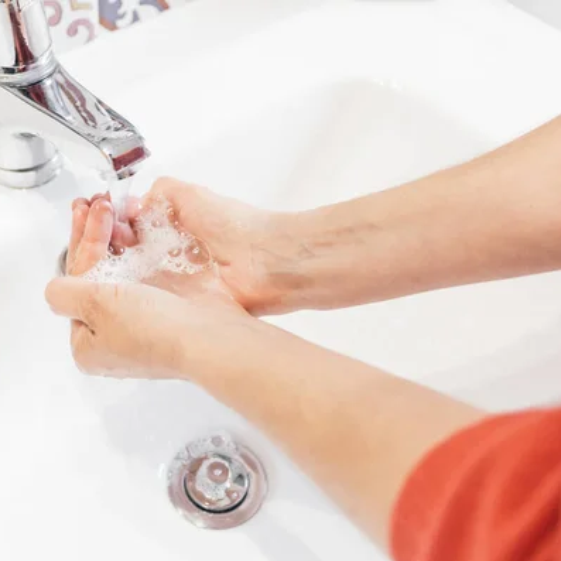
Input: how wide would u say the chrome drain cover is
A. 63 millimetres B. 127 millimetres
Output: A
